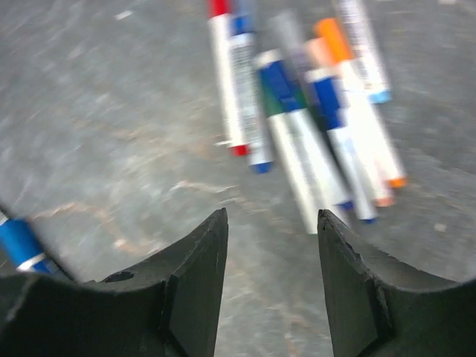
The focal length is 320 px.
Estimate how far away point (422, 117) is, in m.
0.23
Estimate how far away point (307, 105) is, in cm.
21.9
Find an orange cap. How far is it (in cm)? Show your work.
Position in the image: (327, 27)
Edges: (322, 20), (343, 60)
Size in the image = √((343 - 322)² + (60 - 20)²) = 45 px
True size ≈ 3.0 cm
Depth = focal length · true size / size in the image = 320 · 3.0 / 45 = 21.3 cm
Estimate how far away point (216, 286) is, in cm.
11.5
